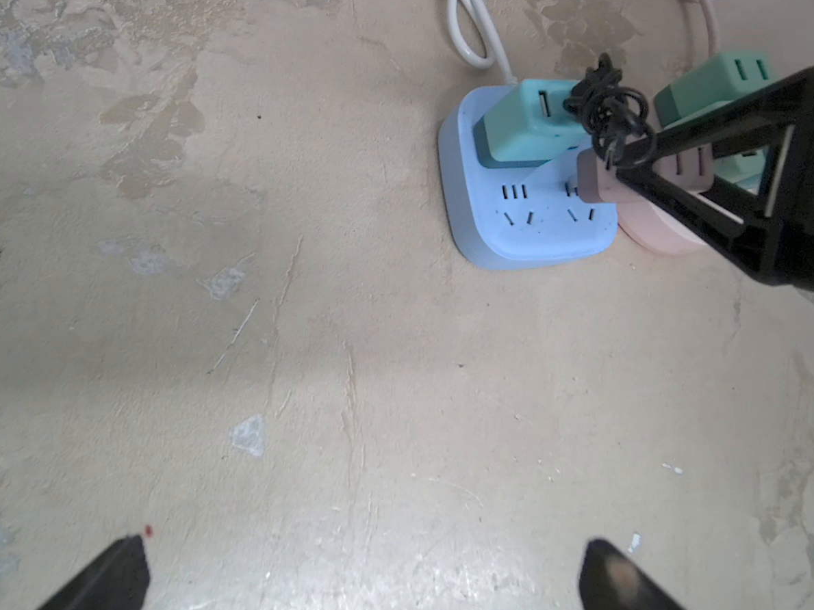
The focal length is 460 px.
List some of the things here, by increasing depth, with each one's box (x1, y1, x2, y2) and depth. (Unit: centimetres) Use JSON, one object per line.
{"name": "green plug adapter", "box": [477, 79, 587, 168], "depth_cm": 21.3}
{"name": "blue power strip", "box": [439, 85, 618, 269], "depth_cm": 24.9}

